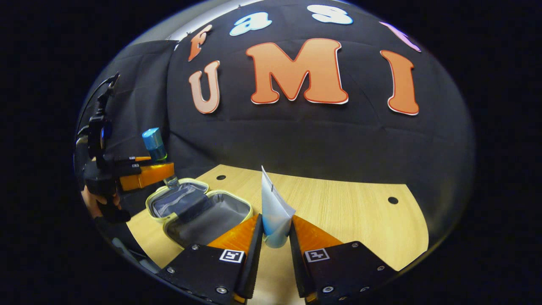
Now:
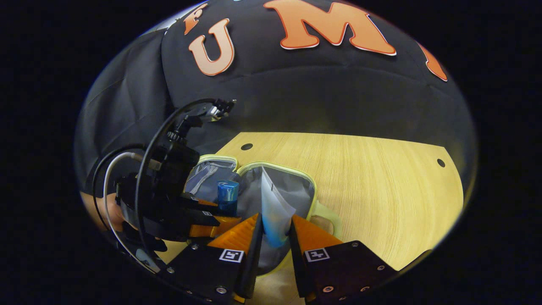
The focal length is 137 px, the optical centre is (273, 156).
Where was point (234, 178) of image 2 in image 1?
[203, 198]
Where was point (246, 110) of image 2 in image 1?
[224, 147]
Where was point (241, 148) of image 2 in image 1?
[216, 178]
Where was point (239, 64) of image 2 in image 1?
[222, 109]
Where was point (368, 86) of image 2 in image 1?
[318, 135]
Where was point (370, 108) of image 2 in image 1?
[320, 153]
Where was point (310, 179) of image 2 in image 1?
[249, 206]
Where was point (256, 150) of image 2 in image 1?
[227, 181]
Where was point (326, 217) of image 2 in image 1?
hidden
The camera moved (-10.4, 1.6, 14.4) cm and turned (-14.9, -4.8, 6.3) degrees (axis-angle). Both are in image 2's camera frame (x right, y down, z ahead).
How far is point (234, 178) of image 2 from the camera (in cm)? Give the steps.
Same point in image 1: (203, 198)
Lens distortion: too large to triangulate
Depth ≈ 33.8 cm
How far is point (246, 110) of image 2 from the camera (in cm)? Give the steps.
Same point in image 1: (224, 147)
Lens distortion: too large to triangulate
Depth ≈ 56.3 cm
